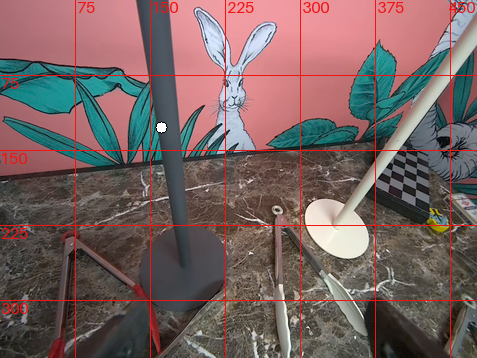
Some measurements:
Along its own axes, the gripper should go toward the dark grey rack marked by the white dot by 3.0 in to the left and 1.7 in up.
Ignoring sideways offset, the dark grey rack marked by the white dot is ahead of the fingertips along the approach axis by 4.9 in.
